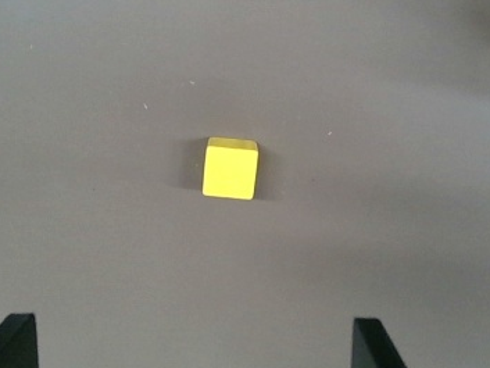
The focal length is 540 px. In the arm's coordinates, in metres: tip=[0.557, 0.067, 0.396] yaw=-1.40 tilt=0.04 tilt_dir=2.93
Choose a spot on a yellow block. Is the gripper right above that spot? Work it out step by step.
Yellow block: at (229, 160)
Spot straight below the gripper: (227, 132)
Gap right in the picture: about 0.004 m
Gap up in the picture: about -0.020 m
Picture right, in the arm's axes = (cos(yaw), sin(yaw)) = (cos(-1.40), sin(-1.40)) = (0.170, -0.985)
Picture up, in the arm's axes = (-sin(yaw), cos(yaw)) = (0.985, 0.170)
Move = gap right * picture right + gap up * picture up = 0.004 * (0.170, -0.985) + (-0.020) * (0.985, 0.170) = (-0.019, -0.007) m
Goal = tip + move = (0.557, 0.067) + (-0.019, -0.007) = (0.538, 0.060) m
Distance to move = sqrt((-0.019)^2 + (-0.007)^2) = 0.02025 m
Lined up (within 0.02 m)? 0.02025 >= 0.02, so no
